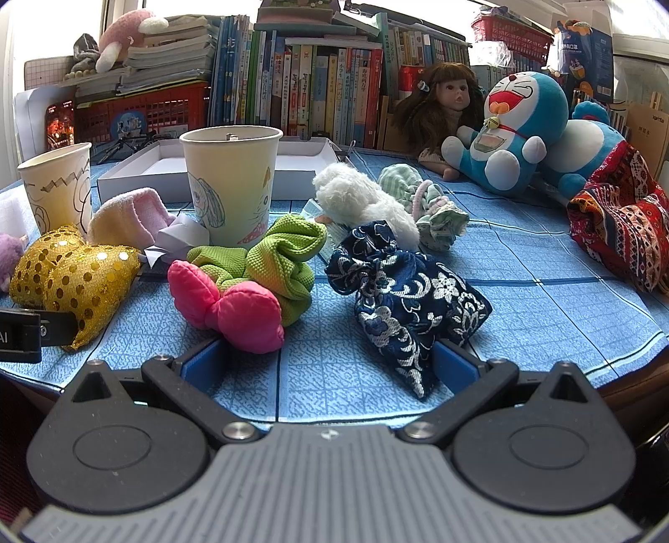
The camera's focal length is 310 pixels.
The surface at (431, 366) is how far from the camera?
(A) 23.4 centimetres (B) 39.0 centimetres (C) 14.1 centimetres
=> C
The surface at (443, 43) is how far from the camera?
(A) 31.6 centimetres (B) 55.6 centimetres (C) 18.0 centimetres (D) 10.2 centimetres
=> B
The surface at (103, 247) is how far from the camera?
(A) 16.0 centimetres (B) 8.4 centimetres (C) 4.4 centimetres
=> A
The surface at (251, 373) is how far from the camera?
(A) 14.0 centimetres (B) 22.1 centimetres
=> A
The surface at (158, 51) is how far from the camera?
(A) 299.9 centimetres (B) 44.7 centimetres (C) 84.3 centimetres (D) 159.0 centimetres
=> B
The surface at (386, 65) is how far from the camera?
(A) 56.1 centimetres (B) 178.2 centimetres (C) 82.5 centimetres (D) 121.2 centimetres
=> A
